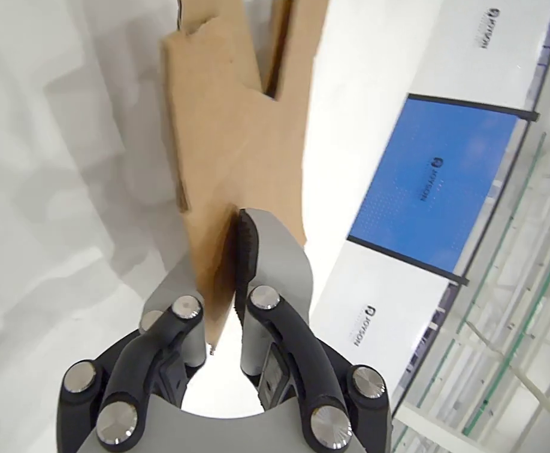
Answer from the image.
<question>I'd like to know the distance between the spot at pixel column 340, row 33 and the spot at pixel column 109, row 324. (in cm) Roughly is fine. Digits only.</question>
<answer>25</answer>
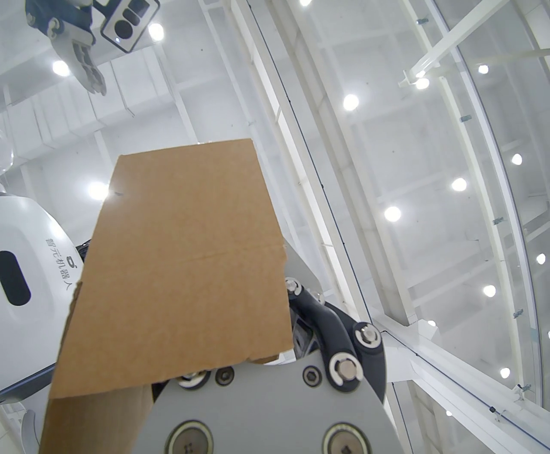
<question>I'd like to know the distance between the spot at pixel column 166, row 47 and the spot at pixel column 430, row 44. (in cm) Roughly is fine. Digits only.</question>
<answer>625</answer>
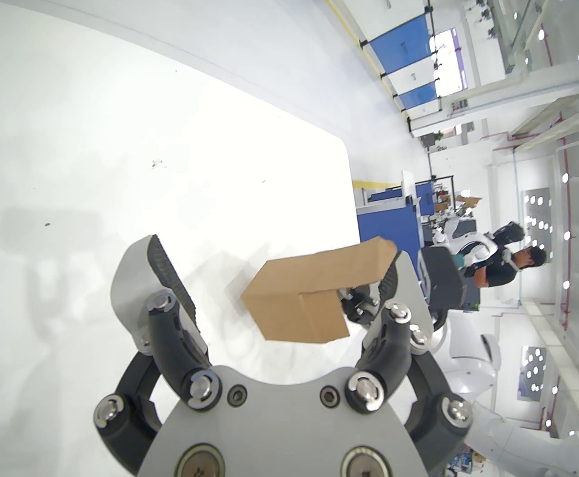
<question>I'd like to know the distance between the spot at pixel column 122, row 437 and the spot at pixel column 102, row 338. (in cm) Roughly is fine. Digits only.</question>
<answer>18</answer>
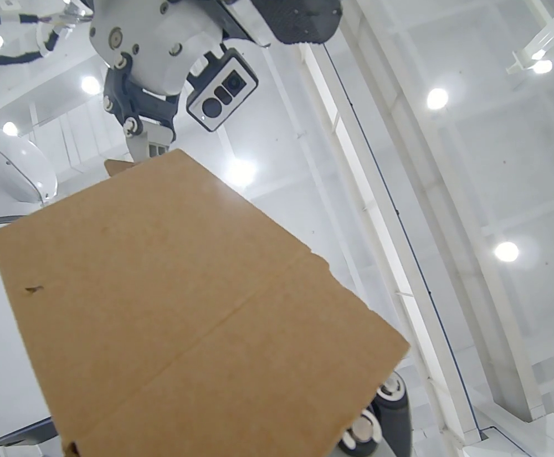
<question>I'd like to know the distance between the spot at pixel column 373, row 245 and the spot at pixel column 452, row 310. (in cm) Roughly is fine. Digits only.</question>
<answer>171</answer>
